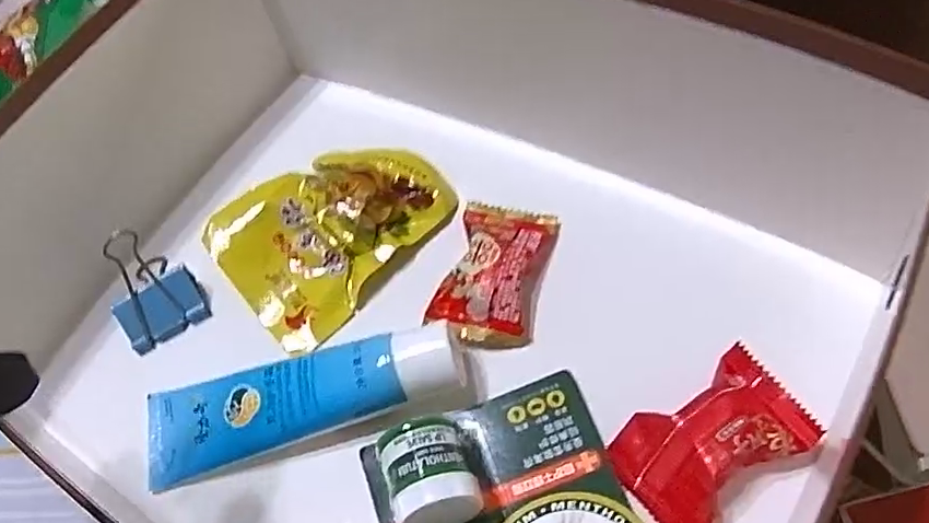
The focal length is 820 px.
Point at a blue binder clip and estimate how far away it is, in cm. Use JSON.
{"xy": [155, 304], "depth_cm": 36.3}
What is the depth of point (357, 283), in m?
0.35
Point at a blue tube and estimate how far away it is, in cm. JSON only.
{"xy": [297, 408], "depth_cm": 31.5}
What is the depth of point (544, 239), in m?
0.35
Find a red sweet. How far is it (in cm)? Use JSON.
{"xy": [713, 446], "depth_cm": 27.2}
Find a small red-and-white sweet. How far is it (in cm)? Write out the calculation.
Pixel: (494, 277)
Edges: (455, 267), (540, 289)
Size in the image = sqrt((540 - 455)^2 + (289 - 267)^2) = 88 px
True size ≈ 3.7 cm
Distance = focal length * true size / size in the image = 820 * 3.7 / 88 = 34.5 cm
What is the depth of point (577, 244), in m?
0.35
